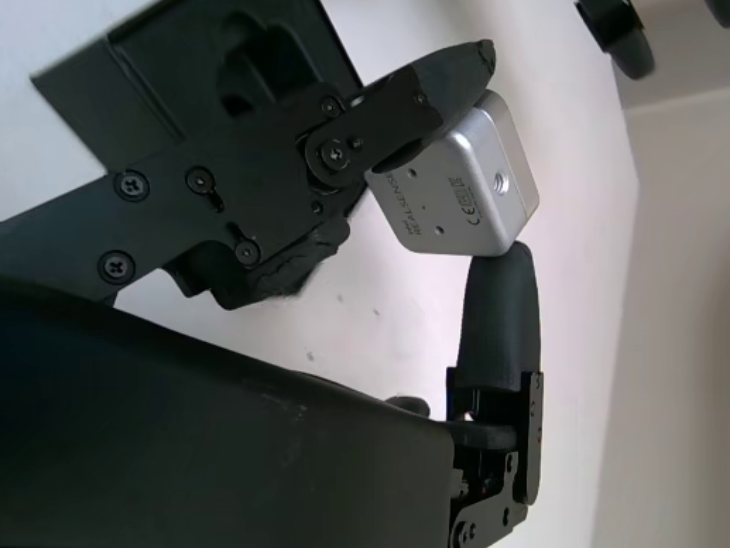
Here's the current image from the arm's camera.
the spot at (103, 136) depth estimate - 169 millimetres
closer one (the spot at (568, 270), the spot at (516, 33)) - The spot at (516, 33)
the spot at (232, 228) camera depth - 83 millimetres
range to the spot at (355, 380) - 282 millimetres
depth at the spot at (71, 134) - 174 millimetres
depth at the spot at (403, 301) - 324 millimetres
